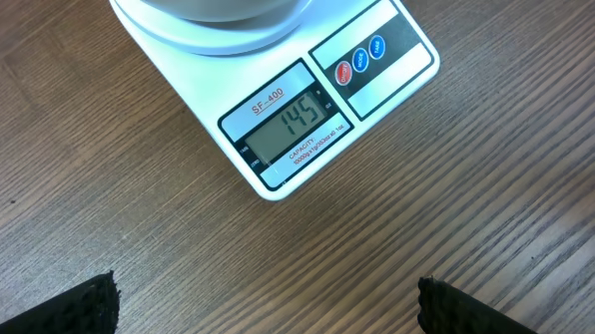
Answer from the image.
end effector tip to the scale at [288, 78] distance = 14.3 centimeters.
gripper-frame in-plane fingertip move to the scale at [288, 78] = 0.7 centimeters right and 4.1 centimeters up.
